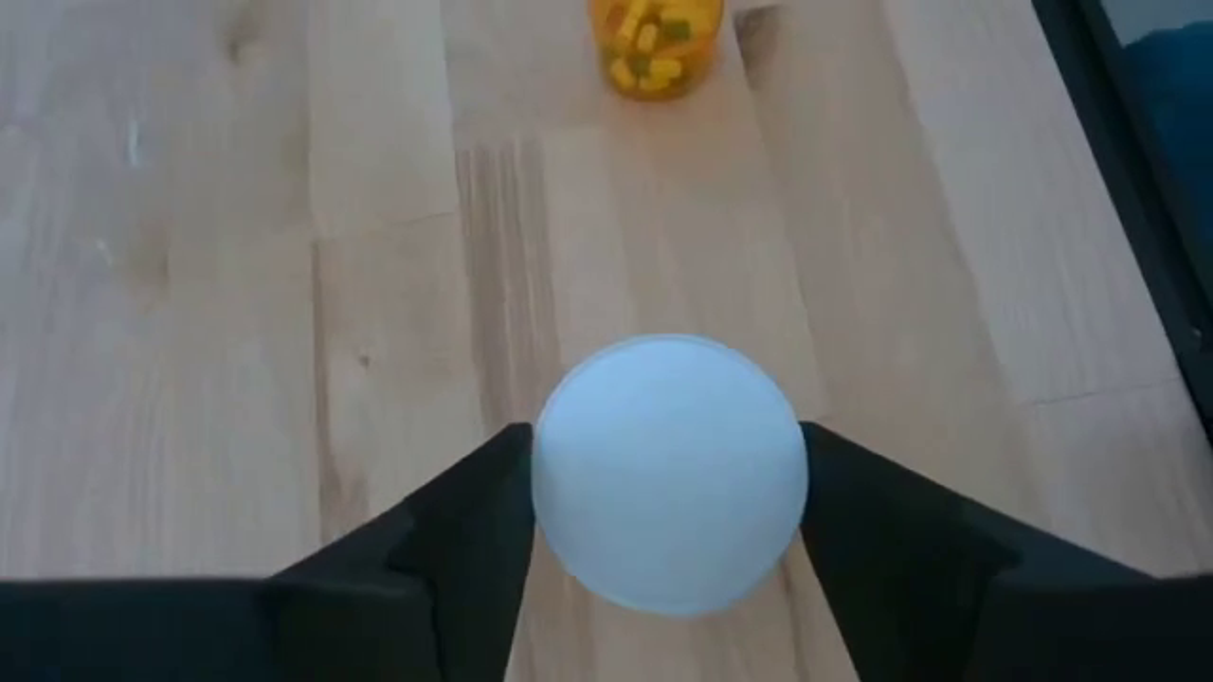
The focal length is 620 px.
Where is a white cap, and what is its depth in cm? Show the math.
Pixel: (671, 465)
Edge pixels: (670, 336), (670, 614)
Apparent size = 614 - 336 = 278 px
Real size: about 4.3 cm
Distance = focal length * real size / apparent size = 620 * 4.3 / 278 = 9.6 cm
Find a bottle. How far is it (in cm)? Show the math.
Pixel: (654, 35)
Edge pixels: (599, 50), (713, 50)
Apparent size = 713 - 599 = 114 px
Real size: about 3.3 cm
Distance = focal length * real size / apparent size = 620 * 3.3 / 114 = 17.9 cm
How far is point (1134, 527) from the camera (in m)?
0.15
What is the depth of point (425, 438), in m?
0.17
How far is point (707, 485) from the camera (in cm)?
9.5
